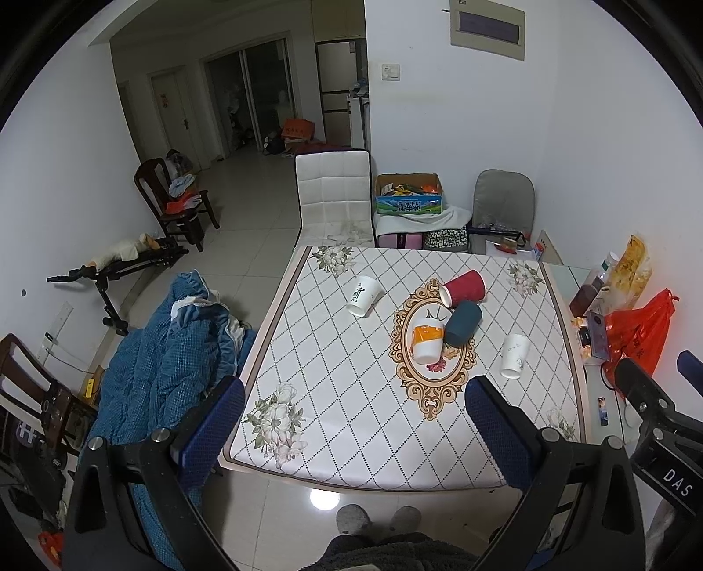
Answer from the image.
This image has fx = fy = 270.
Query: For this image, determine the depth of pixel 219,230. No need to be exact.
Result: 235 cm.
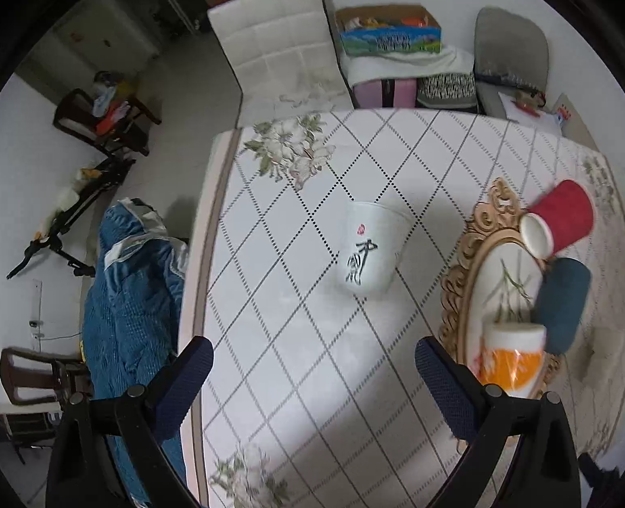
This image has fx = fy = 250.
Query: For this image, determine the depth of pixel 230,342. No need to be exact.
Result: 30 cm.
